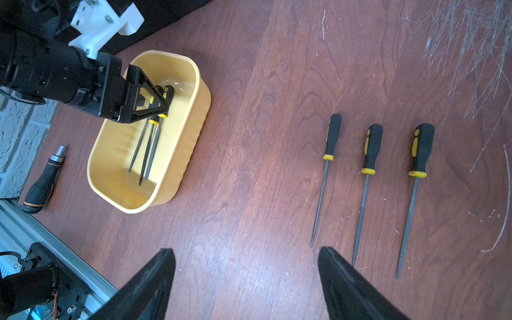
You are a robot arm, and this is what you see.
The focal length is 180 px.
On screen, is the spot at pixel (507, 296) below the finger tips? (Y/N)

Y

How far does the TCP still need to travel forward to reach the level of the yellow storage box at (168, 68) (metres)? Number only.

0.305

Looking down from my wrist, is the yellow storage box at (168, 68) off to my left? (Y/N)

Y

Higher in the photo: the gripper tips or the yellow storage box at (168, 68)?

the yellow storage box at (168, 68)

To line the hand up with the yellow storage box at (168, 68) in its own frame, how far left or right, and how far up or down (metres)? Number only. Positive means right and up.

(-0.152, 0.077)

